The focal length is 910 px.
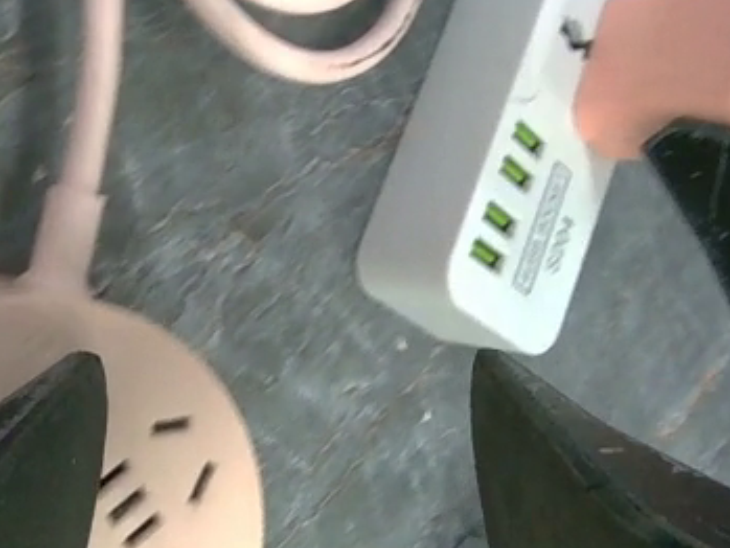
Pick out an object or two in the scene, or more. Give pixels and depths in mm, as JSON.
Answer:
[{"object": "strip", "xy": [523, 90], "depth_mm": 220}]

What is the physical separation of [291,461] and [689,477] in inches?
5.41

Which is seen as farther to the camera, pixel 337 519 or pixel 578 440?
pixel 337 519

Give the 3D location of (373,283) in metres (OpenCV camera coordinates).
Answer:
(0.002, 0.002, 0.223)

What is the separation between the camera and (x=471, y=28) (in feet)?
0.769

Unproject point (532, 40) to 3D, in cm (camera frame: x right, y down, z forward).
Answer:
(4.0, -5.6, 22.1)

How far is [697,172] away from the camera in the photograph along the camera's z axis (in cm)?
21.2

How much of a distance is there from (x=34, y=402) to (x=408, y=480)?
152 mm

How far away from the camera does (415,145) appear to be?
8.98 inches

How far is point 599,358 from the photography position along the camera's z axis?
1.011 feet

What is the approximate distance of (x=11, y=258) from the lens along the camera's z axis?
0.168 meters

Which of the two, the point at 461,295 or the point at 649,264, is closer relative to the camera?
the point at 461,295

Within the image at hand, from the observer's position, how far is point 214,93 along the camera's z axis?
7.72 inches

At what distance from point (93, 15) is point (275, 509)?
4.84 inches

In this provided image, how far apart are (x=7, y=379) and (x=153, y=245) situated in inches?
2.16

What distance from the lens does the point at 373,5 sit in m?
0.225

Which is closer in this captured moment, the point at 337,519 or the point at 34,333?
the point at 34,333

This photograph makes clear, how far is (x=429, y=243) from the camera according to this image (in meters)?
0.212
